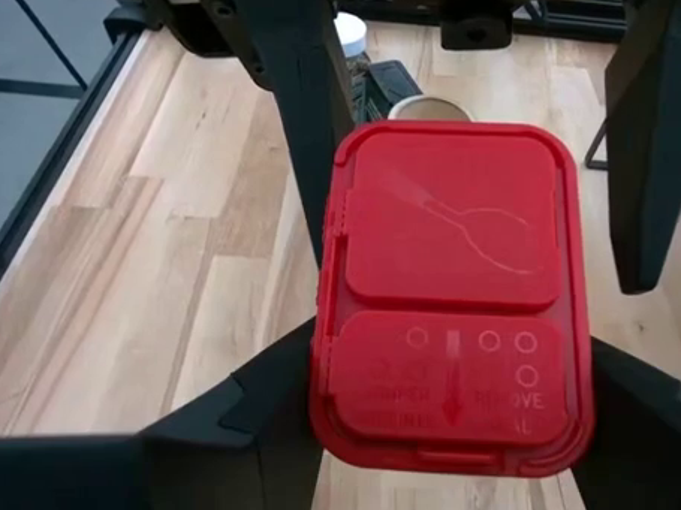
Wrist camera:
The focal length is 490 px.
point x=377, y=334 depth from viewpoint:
8.2 centimetres
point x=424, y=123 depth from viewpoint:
9.3 centimetres
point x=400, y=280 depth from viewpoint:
8.3 centimetres
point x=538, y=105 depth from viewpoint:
49.0 centimetres
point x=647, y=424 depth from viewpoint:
6.4 centimetres
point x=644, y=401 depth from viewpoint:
6.5 centimetres
